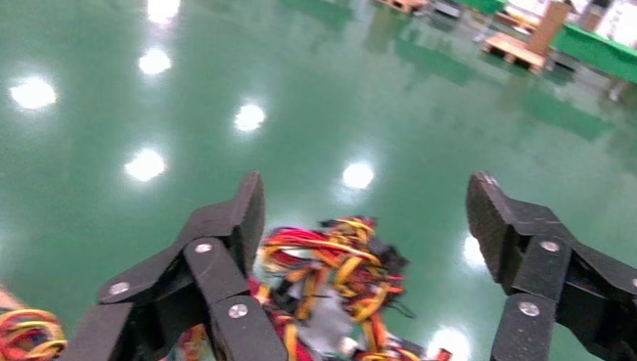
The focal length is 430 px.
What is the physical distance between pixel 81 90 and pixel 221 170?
0.813 m

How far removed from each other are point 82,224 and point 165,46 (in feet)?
4.837

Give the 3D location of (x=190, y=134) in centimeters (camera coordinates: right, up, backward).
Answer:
(-58.5, 21.1, -197.8)

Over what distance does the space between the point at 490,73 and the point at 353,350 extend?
3915mm

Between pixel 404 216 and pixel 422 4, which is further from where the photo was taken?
pixel 422 4

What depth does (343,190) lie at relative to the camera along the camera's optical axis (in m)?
1.925

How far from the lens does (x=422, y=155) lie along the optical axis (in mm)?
2357

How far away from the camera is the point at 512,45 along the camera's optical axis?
410.6 cm

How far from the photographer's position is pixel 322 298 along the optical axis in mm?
377

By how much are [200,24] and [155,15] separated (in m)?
0.292

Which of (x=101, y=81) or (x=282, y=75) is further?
(x=282, y=75)

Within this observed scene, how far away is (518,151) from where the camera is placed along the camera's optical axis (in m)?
2.677

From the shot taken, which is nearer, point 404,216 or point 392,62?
point 404,216

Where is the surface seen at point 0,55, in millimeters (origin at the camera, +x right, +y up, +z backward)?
(-1517, 599, -2078)

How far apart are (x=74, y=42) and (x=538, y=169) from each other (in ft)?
9.069

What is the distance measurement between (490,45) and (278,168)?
3.125m

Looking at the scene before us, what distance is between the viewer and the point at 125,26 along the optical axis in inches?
104.34

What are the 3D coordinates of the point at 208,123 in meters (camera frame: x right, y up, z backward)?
(-0.528, 0.275, -2.085)

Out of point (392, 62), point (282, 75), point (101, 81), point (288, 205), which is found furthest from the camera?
point (392, 62)

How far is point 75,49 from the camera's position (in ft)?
7.541

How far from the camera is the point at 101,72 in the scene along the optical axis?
7.182 feet

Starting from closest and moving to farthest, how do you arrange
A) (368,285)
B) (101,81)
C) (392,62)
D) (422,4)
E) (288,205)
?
(368,285), (288,205), (101,81), (392,62), (422,4)

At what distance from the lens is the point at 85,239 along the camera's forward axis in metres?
1.415
